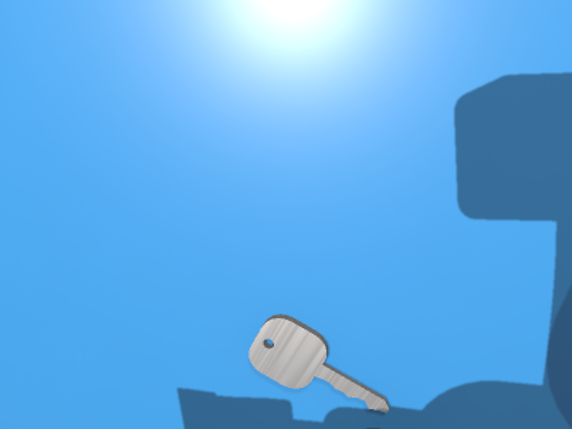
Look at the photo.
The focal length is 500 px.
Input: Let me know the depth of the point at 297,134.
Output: 15.5 centimeters.
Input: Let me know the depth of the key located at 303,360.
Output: 17.3 centimeters.
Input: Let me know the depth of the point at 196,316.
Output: 18.1 centimeters.
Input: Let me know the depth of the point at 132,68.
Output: 16.0 centimeters.
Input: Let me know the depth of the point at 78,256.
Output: 18.5 centimeters.
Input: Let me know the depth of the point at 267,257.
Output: 16.9 centimeters.
